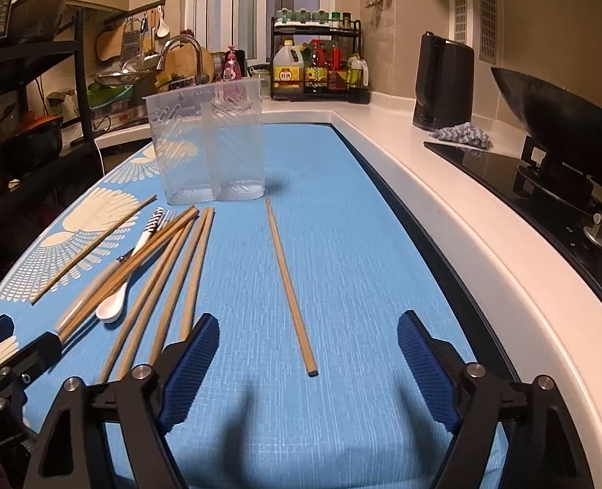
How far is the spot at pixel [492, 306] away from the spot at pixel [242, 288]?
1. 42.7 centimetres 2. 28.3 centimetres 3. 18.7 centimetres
3
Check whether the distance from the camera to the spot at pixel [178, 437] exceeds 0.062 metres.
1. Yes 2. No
1
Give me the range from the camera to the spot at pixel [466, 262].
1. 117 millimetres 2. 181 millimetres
2
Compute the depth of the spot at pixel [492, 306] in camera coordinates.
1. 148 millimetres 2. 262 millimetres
1
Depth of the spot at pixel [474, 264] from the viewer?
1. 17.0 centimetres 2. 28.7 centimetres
1
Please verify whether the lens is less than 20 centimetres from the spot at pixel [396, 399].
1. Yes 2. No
1
